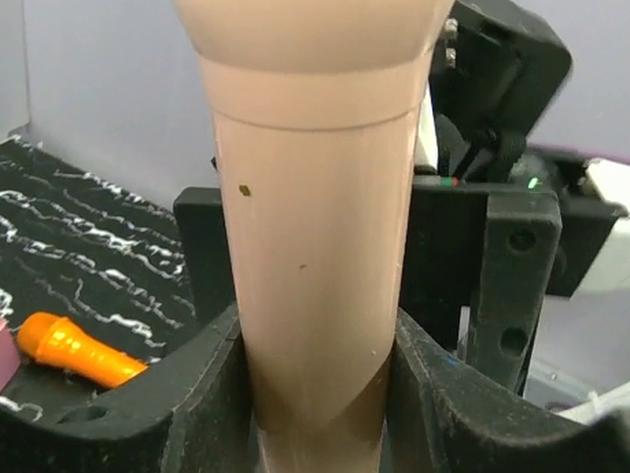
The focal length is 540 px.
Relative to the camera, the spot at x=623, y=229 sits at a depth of 25.6 centimeters.
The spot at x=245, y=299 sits 10.0 centimeters from the camera.
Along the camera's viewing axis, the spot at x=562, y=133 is 56.1 centimeters out.
